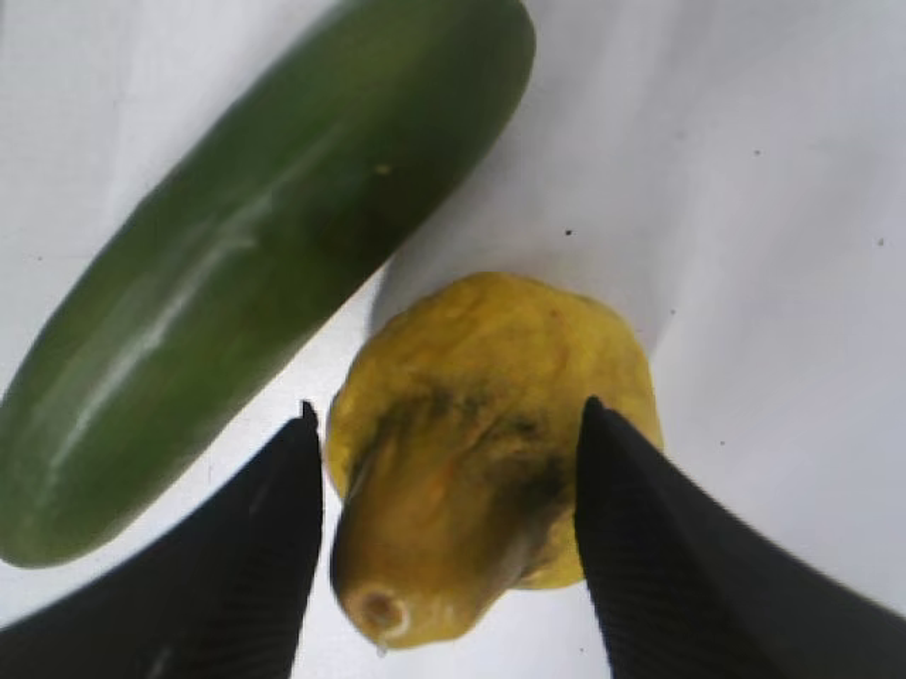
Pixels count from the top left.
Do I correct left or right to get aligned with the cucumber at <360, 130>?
left
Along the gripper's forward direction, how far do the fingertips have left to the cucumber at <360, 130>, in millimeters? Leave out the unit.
24
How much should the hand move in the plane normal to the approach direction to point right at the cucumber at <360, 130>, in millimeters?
left: 15, then up: 52
